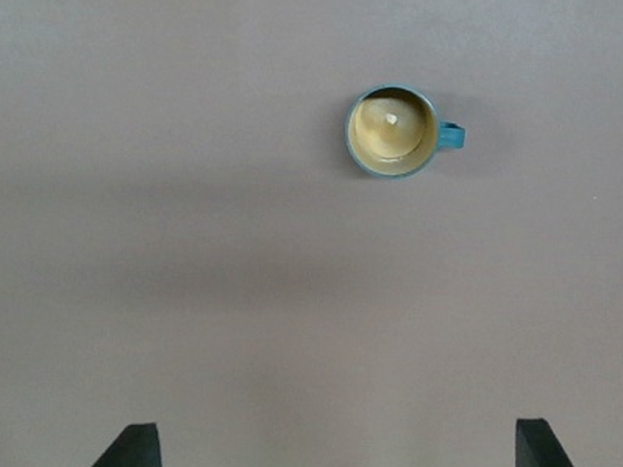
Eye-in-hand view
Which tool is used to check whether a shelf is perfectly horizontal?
A spirit level
i need the depth for pixel x=509, y=227
A rough figure will do.
Close to 62 centimeters.
Can you measure pixel x=60, y=250 to the upright cup near x=394, y=133? A rough figure will do.
Roughly 38 centimeters in a straight line.
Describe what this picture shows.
A blue mug with a cream-coloured inside stands on a plain grey surface, seen from above, with two dark gripper tips at the bottom edge.
Please tell me the depth of the upright cup near x=394, y=133 as seen from the camera. A rough figure will do.
Looks like 60 centimeters.
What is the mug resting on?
A plain grey surface
